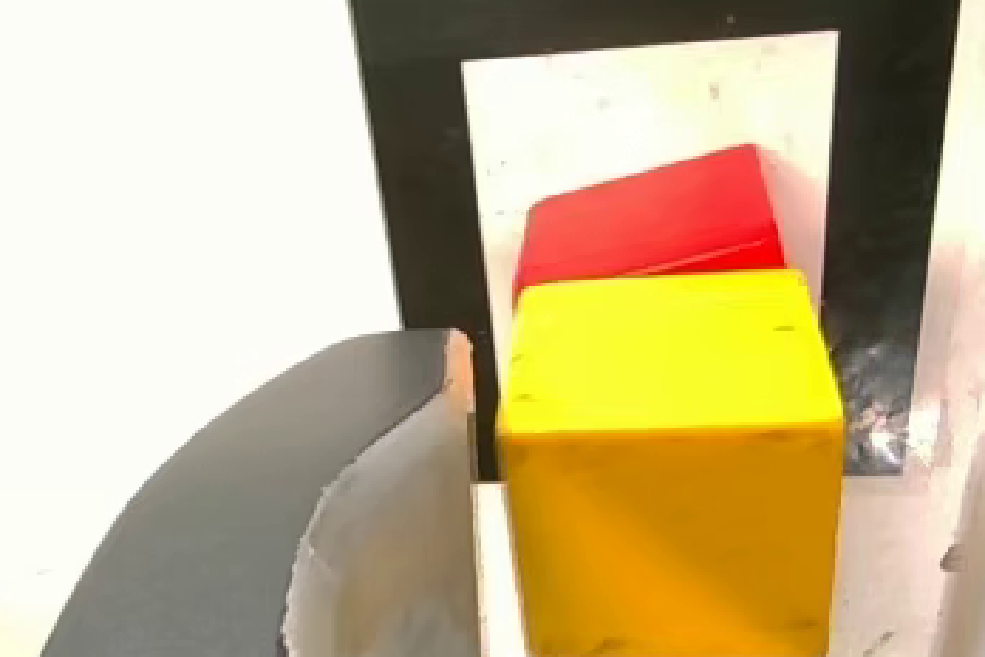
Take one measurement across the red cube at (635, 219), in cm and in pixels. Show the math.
Physical span ≈ 4.2 cm
Edges: (524, 231), (774, 205)
Apparent span = √((774 - 524)² + (231 - 205)²) = 251 px
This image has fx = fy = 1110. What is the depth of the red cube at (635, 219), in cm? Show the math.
Depth = focal length · physical span / apparent span = 1110 · 4.2 / 251 = 18.6 cm
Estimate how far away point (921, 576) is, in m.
0.23
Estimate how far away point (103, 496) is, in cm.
25.3
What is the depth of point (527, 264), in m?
0.18
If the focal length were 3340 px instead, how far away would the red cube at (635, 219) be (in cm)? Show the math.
Depth = focal length · physical span / apparent span = 3340 · 4.2 / 251 = 55.9 cm
